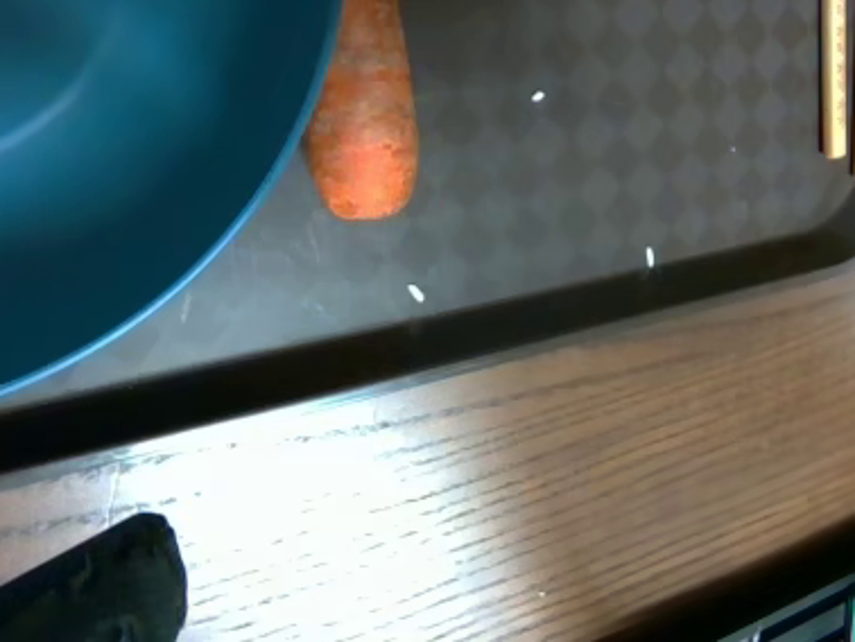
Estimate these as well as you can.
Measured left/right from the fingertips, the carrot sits 3.7cm to the left.
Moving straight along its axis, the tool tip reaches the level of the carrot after 10.5cm.
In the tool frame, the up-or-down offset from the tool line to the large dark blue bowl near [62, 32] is 5.2cm up.
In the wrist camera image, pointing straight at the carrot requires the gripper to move up.
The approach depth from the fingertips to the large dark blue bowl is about 10.7cm.
